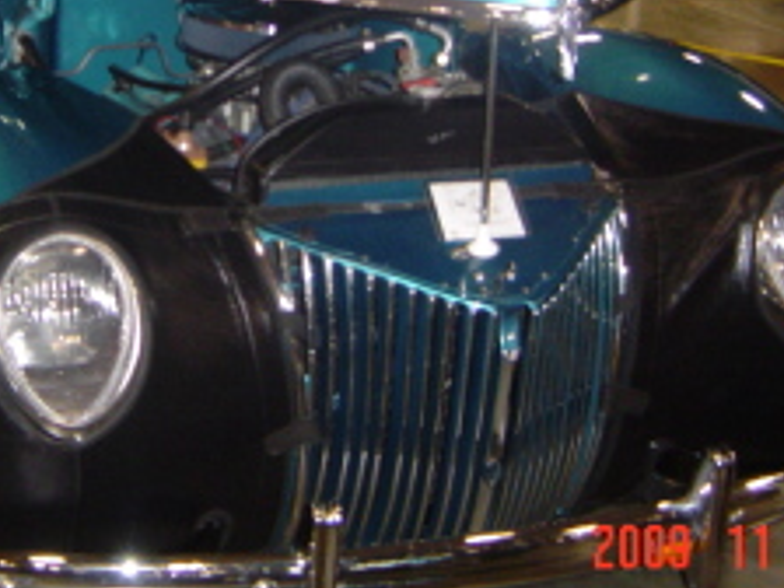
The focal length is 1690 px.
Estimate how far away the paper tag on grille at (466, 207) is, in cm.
266.6
